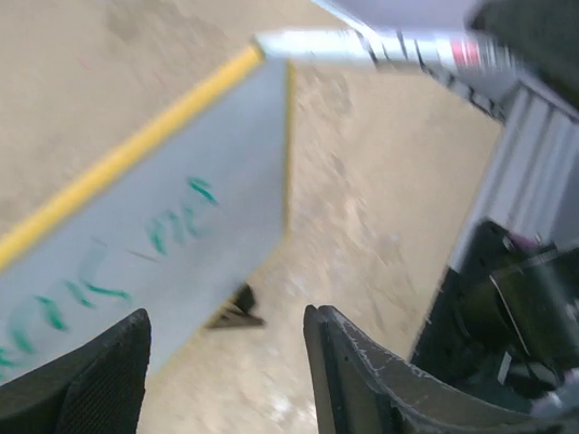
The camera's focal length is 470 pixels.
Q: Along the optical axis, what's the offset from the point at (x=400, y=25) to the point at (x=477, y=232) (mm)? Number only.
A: -100
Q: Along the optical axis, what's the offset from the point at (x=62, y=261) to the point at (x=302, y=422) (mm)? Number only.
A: 191
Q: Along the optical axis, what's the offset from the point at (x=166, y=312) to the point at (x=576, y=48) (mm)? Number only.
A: -160
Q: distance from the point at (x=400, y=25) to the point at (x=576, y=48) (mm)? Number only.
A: 484
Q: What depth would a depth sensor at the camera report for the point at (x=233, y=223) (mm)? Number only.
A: 305
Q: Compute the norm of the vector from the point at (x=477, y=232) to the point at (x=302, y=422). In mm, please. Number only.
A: 260
